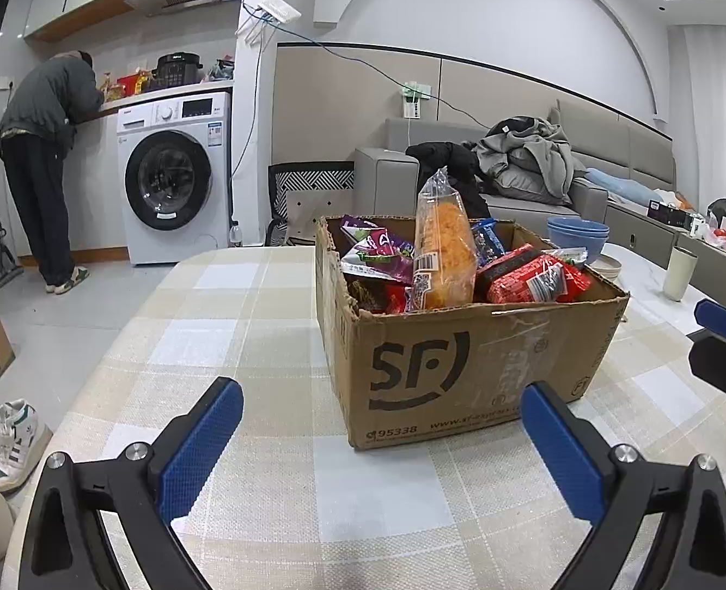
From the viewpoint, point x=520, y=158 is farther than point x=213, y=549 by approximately 6 feet.
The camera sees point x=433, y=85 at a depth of 7 feet.
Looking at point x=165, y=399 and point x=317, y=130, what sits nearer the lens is point x=165, y=399.
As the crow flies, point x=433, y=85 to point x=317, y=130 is 3 feet.
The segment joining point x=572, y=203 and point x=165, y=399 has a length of 8 feet.
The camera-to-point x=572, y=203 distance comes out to 7 feet.
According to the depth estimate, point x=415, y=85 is 7 feet from the camera.
